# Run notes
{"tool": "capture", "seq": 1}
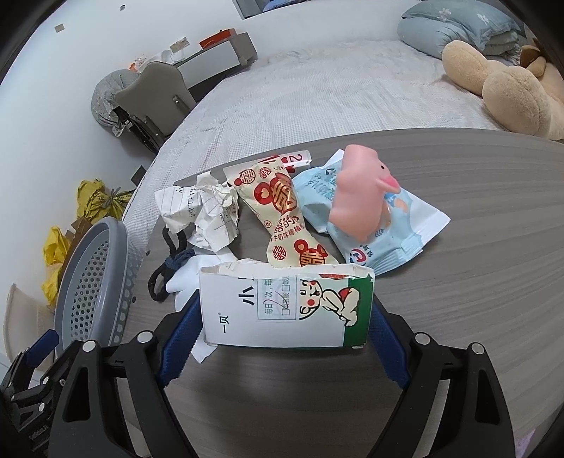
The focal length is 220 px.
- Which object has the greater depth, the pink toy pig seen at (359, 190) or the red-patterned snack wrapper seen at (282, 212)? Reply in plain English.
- Looks like the red-patterned snack wrapper.
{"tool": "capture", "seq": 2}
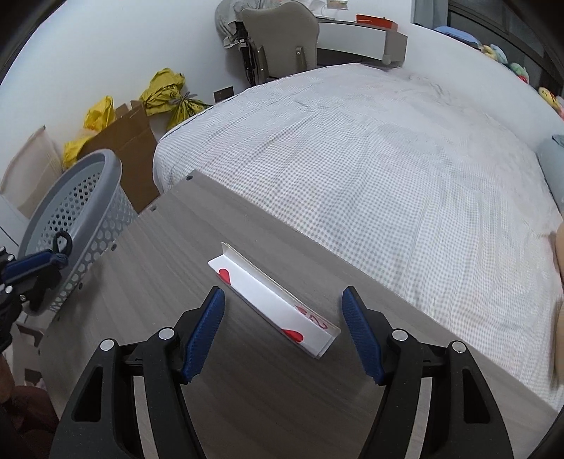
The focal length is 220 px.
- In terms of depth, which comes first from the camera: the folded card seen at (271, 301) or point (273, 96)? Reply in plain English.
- Going with the folded card seen at (271, 301).
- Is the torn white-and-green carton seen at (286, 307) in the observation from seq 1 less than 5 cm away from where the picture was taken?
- no
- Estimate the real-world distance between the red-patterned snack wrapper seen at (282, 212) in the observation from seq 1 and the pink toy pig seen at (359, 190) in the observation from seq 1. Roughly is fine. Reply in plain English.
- ~5 cm
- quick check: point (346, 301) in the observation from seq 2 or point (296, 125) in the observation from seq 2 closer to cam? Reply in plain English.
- point (346, 301) in the observation from seq 2
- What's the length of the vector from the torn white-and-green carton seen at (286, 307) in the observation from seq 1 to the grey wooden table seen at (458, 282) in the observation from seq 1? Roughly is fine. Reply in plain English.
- Roughly 11 cm.
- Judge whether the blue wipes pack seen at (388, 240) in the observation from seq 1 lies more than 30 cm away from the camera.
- no
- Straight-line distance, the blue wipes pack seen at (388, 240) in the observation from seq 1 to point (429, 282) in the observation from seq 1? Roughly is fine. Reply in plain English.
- It's about 4 cm.
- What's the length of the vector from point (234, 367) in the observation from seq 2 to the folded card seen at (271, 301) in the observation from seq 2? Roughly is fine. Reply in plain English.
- It's about 5 cm.
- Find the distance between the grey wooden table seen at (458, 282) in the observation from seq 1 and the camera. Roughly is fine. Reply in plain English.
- Around 10 cm.
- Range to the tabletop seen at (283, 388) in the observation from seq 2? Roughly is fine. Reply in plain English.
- Somewhere near 10 cm.
